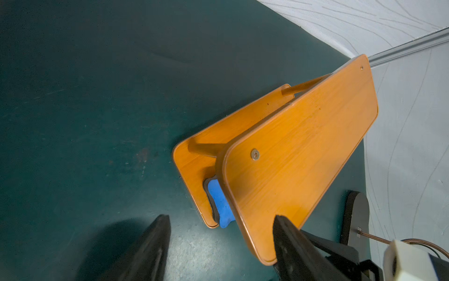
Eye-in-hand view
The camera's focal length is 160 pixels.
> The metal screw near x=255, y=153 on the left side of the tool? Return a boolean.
false
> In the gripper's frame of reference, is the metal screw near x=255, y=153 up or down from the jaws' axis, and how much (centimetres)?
up 2.6 centimetres
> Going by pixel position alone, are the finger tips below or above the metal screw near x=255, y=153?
below
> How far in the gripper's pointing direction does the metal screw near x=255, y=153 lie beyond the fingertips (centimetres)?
3.4 centimetres
